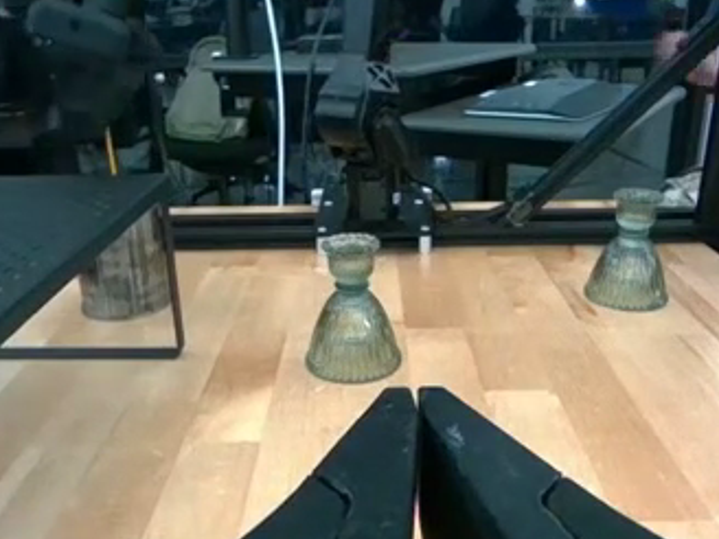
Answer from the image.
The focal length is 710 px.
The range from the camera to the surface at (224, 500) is 0.376 m.
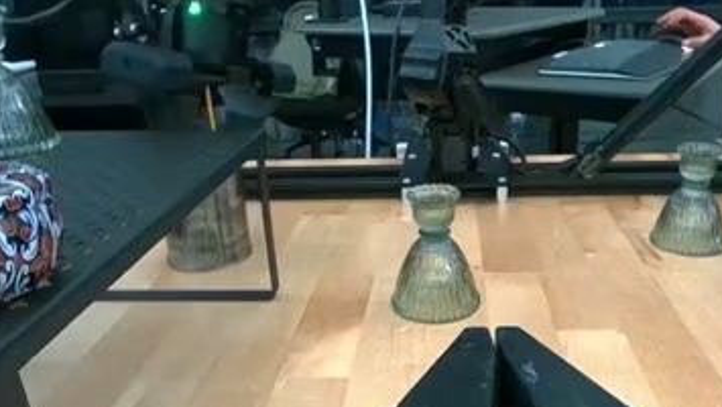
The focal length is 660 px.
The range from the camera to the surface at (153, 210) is 0.340 m.
